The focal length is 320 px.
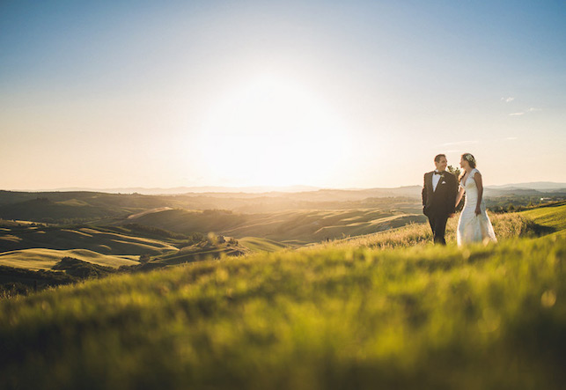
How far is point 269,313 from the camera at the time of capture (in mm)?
2061

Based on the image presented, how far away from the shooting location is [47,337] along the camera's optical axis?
2574mm

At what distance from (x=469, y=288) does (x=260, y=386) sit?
5.73ft

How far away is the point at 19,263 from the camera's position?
173 ft

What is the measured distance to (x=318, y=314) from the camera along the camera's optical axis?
186 cm

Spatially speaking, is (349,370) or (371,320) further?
(371,320)

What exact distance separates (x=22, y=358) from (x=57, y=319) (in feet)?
1.60

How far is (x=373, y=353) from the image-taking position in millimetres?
1389

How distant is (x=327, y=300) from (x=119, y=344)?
4.43 feet

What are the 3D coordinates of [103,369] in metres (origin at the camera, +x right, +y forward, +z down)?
(-0.96, 1.71, 0.93)

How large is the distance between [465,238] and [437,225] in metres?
1.20

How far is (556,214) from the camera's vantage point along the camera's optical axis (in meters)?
17.3

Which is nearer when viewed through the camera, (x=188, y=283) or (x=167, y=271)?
(x=188, y=283)

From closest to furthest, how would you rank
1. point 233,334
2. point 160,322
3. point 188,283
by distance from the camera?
point 233,334
point 160,322
point 188,283

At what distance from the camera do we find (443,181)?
34.7ft

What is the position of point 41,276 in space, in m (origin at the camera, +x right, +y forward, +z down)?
(-33.75, 44.84, 11.46)

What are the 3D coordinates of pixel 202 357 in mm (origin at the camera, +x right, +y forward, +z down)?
(-405, 1604, 815)

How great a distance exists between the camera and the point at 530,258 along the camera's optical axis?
3.19 m

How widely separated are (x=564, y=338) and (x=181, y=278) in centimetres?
369

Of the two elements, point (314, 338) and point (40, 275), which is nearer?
point (314, 338)

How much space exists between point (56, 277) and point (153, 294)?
52.6 m

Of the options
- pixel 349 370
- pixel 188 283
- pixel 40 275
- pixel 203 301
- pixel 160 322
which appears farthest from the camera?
pixel 40 275

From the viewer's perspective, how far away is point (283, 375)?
136cm
